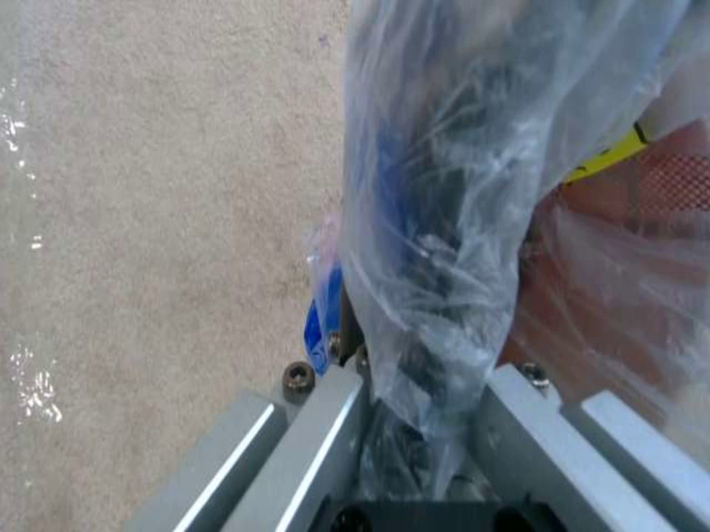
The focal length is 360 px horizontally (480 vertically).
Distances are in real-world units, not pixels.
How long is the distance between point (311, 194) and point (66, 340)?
12.38 inches

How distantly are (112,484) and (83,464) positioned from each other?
37mm

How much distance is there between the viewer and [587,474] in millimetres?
65

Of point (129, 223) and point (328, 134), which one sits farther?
point (328, 134)

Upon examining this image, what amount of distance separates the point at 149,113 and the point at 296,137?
175mm

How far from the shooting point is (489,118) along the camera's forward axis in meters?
0.078

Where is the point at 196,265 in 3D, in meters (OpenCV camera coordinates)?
(-0.197, 0.001, 0.449)

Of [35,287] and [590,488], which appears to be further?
[35,287]

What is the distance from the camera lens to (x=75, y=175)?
0.411m

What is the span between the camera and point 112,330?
42.5cm

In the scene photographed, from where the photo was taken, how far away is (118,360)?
0.427 metres

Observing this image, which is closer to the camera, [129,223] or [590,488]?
[590,488]

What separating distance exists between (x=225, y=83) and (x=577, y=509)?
1.586ft

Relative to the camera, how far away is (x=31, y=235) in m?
0.401

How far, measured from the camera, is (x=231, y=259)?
46.0 cm

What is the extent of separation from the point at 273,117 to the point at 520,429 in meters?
0.450

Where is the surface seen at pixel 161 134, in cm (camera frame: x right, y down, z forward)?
(-23.3, -11.8, 43.4)

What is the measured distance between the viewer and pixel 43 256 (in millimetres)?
405

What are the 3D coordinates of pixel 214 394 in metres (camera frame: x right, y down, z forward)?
(-0.178, 0.123, 0.457)

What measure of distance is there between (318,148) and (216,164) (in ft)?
0.429

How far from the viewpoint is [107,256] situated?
0.422 m
